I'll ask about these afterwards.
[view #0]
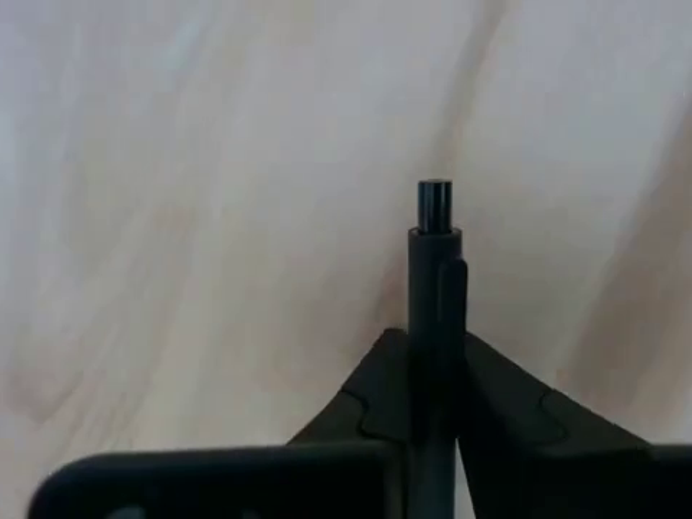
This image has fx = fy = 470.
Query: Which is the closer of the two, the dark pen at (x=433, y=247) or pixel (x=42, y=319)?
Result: The dark pen at (x=433, y=247).
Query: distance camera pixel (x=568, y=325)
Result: 10.9 cm.
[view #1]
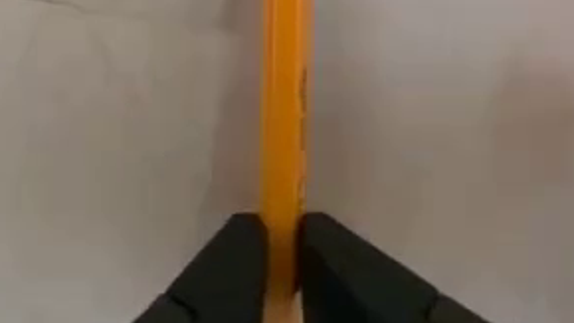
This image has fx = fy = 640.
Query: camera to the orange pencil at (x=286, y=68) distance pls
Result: 9.4 cm.
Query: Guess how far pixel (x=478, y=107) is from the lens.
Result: 11.2 cm.
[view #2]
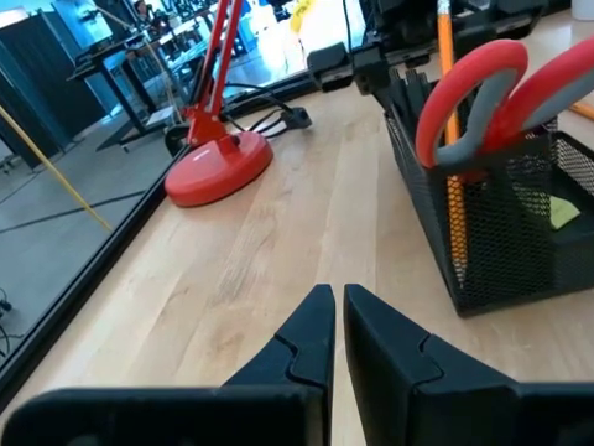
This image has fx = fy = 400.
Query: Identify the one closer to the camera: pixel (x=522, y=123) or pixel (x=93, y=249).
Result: Pixel (x=522, y=123).
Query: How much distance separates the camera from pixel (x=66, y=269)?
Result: 246.8 cm.
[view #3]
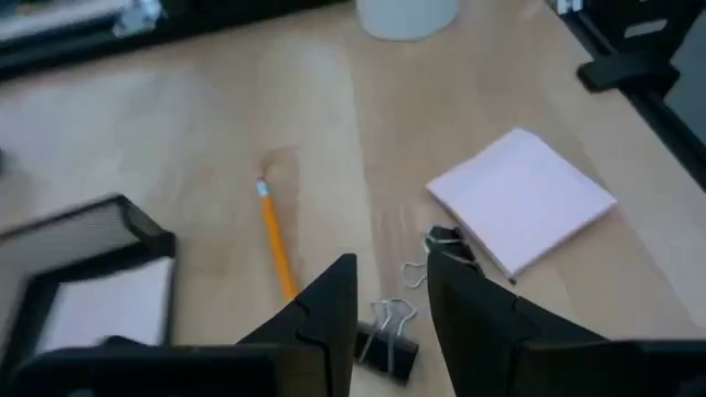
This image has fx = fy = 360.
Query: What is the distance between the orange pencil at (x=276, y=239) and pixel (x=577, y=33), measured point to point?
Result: 28.4 cm.
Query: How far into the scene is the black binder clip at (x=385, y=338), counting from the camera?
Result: 17.2 cm.
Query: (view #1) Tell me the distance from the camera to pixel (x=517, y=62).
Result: 11.1 cm.
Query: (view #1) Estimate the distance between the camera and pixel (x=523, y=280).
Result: 12.1 cm.
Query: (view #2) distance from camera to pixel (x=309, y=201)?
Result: 39.6 cm.
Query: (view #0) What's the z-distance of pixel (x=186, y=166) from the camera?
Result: 11.7 cm.
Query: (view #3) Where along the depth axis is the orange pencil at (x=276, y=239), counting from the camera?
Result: 21.8 cm.
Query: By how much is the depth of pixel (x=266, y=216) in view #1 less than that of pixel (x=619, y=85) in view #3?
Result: 14.4 cm.
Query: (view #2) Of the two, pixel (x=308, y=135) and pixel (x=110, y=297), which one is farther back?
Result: Pixel (x=308, y=135).
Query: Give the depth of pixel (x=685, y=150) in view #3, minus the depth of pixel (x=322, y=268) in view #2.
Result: -10.3 cm.
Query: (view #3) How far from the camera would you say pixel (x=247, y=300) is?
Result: 20.6 cm.
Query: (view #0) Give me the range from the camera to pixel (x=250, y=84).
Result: 11.3 cm.
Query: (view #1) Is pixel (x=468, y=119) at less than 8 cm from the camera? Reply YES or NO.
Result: NO.
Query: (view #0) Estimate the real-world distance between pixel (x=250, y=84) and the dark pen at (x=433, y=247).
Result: 6.2 cm.
